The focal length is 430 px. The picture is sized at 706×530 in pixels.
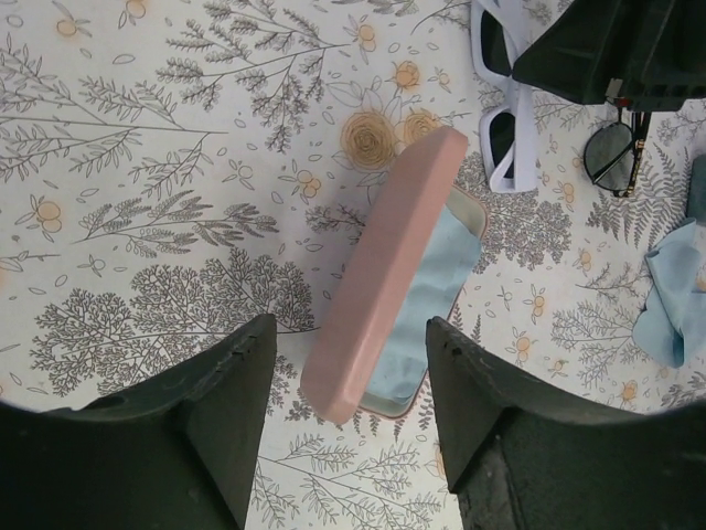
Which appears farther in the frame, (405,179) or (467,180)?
(467,180)

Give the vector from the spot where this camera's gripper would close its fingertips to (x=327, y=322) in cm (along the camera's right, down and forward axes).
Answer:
(-1.4, 1.1, 9.3)

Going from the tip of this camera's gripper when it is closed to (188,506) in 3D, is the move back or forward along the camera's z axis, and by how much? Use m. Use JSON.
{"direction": "back", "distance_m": 0.075}

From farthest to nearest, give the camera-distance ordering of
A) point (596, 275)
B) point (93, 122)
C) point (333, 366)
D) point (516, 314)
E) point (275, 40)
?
1. point (596, 275)
2. point (516, 314)
3. point (275, 40)
4. point (93, 122)
5. point (333, 366)

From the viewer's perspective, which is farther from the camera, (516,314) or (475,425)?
(516,314)

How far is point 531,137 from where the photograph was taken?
31.3cm

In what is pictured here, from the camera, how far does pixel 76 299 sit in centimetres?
23.3

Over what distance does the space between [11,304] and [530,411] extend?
0.848 ft

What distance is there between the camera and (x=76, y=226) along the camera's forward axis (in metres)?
0.231

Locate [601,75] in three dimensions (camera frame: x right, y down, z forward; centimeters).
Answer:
(13.6, -10.6, 23.4)

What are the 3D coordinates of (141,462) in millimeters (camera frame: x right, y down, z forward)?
(-29, 26, 58)

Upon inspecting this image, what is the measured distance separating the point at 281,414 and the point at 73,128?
0.669 ft

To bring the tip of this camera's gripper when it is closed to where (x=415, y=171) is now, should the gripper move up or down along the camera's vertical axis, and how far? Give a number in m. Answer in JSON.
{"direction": "up", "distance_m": 0.070}

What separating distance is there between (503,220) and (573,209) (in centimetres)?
7.2

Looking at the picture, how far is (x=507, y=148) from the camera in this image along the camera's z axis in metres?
0.312

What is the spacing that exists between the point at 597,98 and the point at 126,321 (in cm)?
29.4

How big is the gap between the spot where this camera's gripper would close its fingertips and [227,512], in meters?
0.069

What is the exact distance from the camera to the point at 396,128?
296mm

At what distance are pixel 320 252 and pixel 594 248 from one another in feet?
0.793

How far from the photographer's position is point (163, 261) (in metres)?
0.247

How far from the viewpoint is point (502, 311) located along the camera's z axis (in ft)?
1.091

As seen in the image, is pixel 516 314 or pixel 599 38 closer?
pixel 599 38

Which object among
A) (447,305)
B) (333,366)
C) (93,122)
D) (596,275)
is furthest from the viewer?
(596,275)

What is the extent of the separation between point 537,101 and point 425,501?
1.046ft

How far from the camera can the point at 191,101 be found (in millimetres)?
249

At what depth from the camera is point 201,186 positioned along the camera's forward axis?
0.253 metres

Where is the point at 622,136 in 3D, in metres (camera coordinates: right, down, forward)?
(0.232, -0.115, 0.368)
